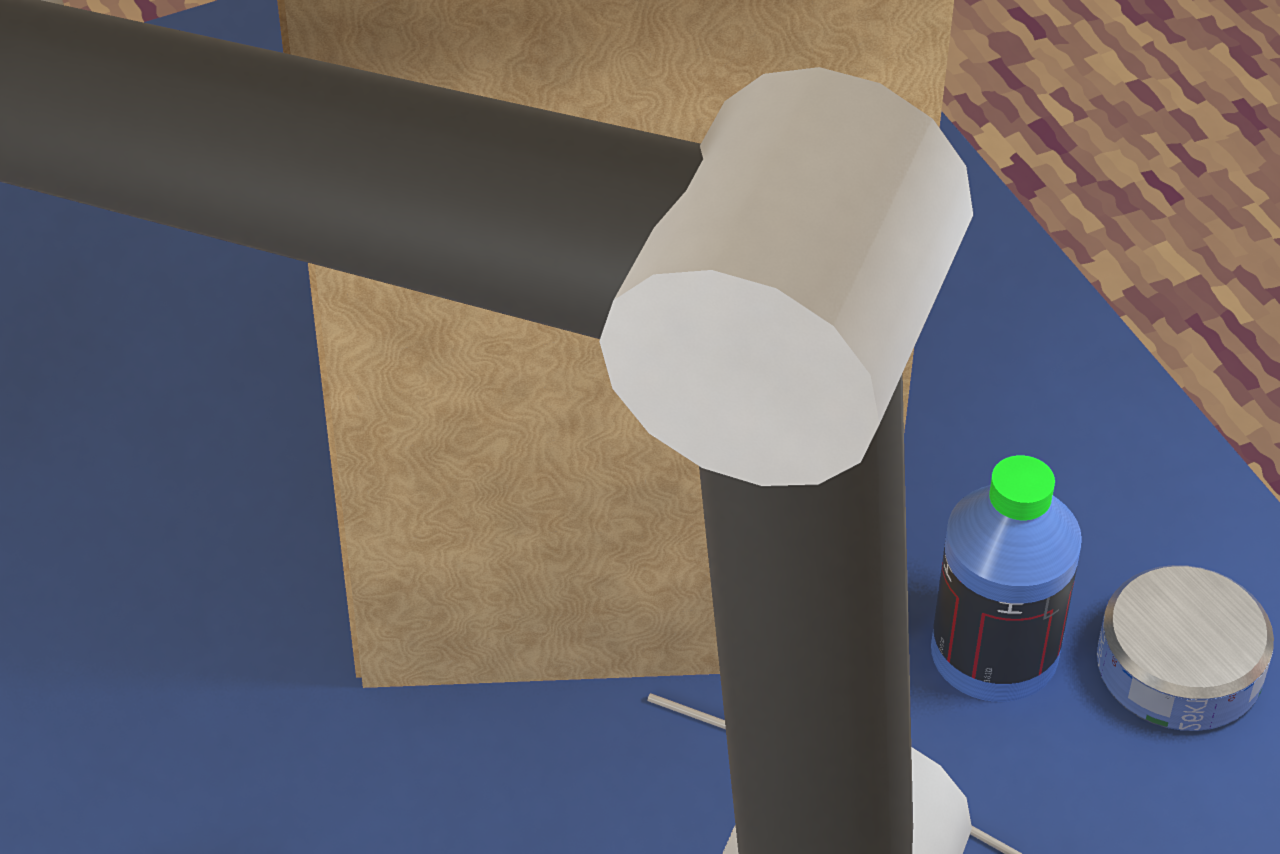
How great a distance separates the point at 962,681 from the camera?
1.40 m

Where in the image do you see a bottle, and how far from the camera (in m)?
(1006, 584), 1.328 m

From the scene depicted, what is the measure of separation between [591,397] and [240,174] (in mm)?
311

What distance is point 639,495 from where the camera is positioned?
1.30 metres

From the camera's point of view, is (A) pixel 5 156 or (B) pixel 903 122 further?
(A) pixel 5 156

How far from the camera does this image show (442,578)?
1.34 m

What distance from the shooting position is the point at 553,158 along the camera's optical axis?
0.91m

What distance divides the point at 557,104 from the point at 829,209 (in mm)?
281

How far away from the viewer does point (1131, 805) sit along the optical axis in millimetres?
1355

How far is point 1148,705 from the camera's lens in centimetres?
137.6

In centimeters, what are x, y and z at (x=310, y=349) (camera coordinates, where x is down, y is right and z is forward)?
(-4.4, -18.6, 155.9)

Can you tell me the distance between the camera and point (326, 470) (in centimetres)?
149.8

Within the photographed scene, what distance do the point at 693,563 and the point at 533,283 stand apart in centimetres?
44.2

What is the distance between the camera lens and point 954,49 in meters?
2.89

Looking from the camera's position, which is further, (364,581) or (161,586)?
(161,586)

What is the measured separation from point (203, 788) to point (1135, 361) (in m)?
0.57

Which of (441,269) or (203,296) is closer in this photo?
(441,269)

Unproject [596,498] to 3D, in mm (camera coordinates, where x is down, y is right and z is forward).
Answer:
(34, -21, 1301)
